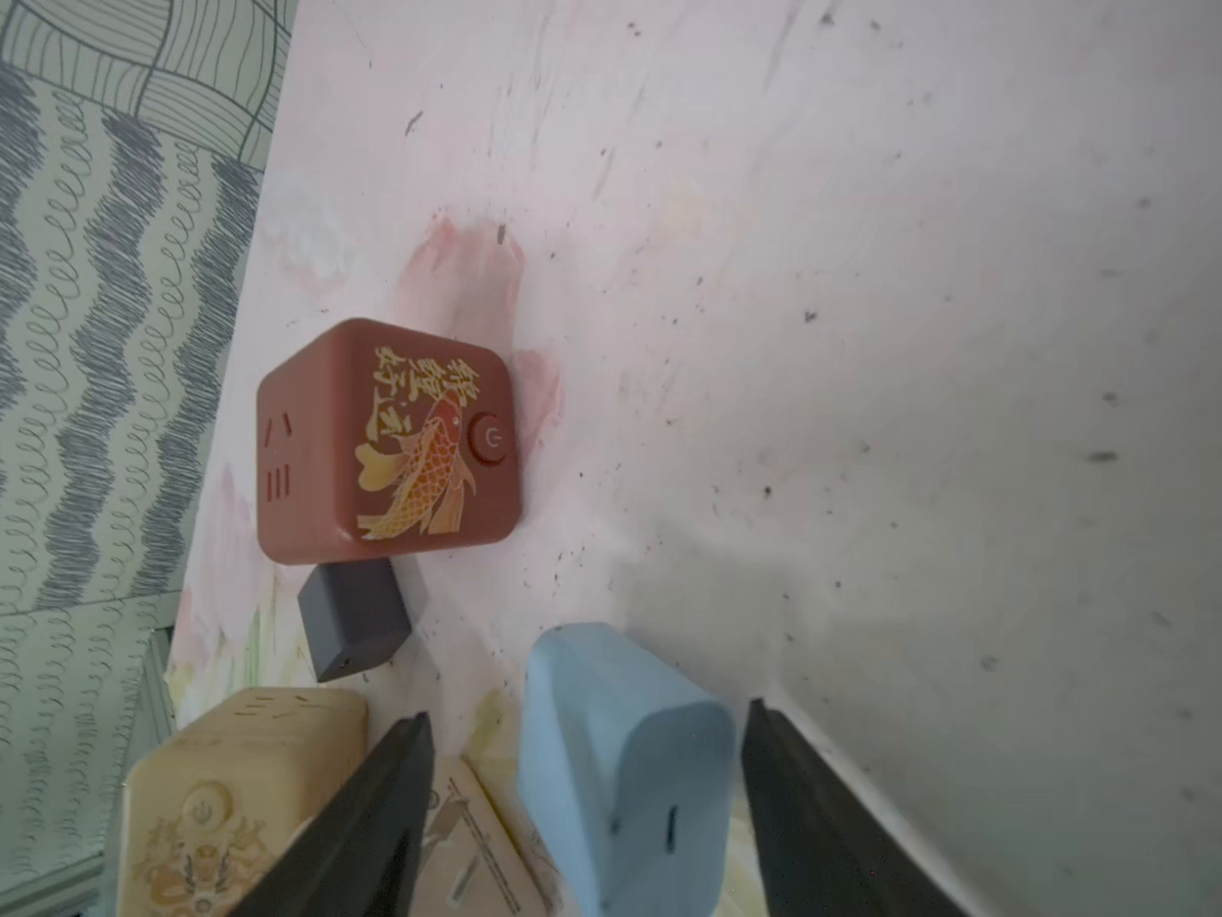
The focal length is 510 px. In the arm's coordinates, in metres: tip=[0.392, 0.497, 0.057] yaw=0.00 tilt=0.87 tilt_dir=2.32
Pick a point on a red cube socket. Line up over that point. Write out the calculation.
Red cube socket: at (387, 435)
Where the gripper would land: (586, 741)
Offset right in the image ≈ -0.055 m
Offset up in the image ≈ 0.057 m
Image right, in the arm's axes = (cos(yaw), sin(yaw)) = (cos(0.00), sin(0.00)) = (1.000, 0.000)
Image up, in the arm's axes = (-sin(yaw), cos(yaw)) = (0.000, 1.000)
Move = offset right * image right + offset up * image up = -0.055 * (1.000, 0.000) + 0.057 * (0.000, 1.000) = (-0.055, 0.057) m
New position = tip + move = (0.392, 0.497) + (-0.055, 0.057) = (0.337, 0.554) m
Length of the move = sqrt((-0.055)^2 + 0.057^2) = 0.079 m
Lined up before the move (within 0.02 m)? 0.079 >= 0.02, so no
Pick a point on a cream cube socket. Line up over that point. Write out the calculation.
Cream cube socket: at (246, 776)
Where the gripper would land: (586, 741)
Offset right in the image ≈ -0.130 m
Offset up in the image ≈ -0.038 m
Image right, in the arm's axes = (cos(yaw), sin(yaw)) = (cos(0.00), sin(0.00)) = (1.000, 0.000)
Image up, in the arm's axes = (-sin(yaw), cos(yaw)) = (0.000, 1.000)
Move = offset right * image right + offset up * image up = -0.130 * (1.000, 0.000) + (-0.038) * (0.000, 1.000) = (-0.130, -0.038) m
New position = tip + move = (0.392, 0.497) + (-0.130, -0.038) = (0.262, 0.459) m
Length of the move = sqrt((-0.130)^2 + (-0.038)^2) = 0.135 m
Lined up before the move (within 0.02 m)? 0.135 >= 0.02, so no
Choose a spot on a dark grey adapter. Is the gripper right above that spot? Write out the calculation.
Dark grey adapter: at (352, 629)
Where the gripper would land: (586, 741)
Offset right in the image ≈ -0.121 m
Offset up in the image ≈ 0.001 m
Image right, in the arm's axes = (cos(yaw), sin(yaw)) = (cos(0.00), sin(0.00)) = (1.000, 0.000)
Image up, in the arm's axes = (-sin(yaw), cos(yaw)) = (0.000, 1.000)
Move = offset right * image right + offset up * image up = -0.121 * (1.000, 0.000) + 0.001 * (0.000, 1.000) = (-0.121, 0.001) m
New position = tip + move = (0.392, 0.497) + (-0.121, 0.001) = (0.271, 0.498) m
Length of the move = sqrt((-0.121)^2 + 0.001^2) = 0.121 m
Lined up (within 0.02 m)? 0.121 >= 0.02, so no
